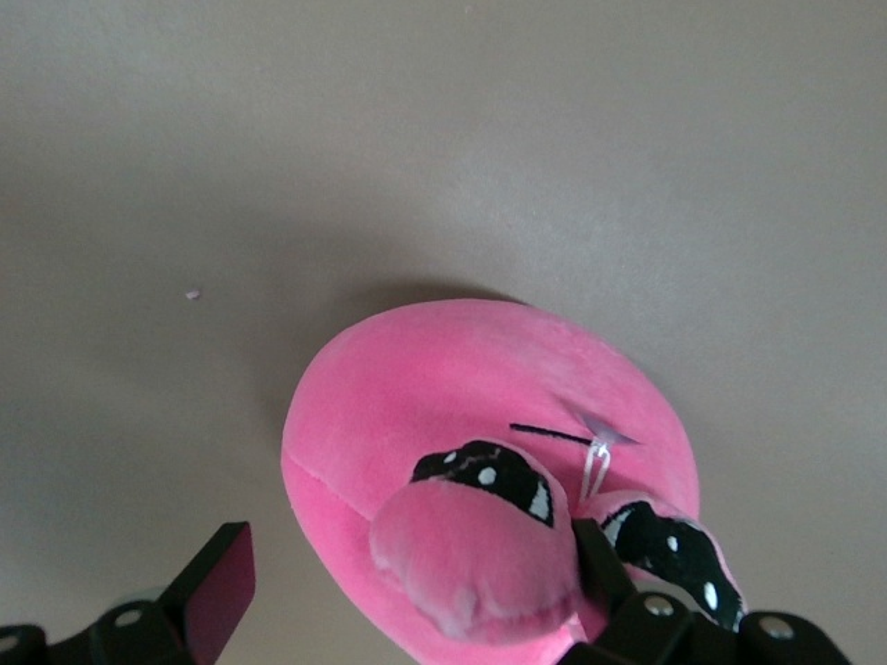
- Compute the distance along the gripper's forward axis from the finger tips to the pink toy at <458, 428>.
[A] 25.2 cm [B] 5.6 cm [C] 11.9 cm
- [B]
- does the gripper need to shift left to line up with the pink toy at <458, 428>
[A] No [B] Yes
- [A]
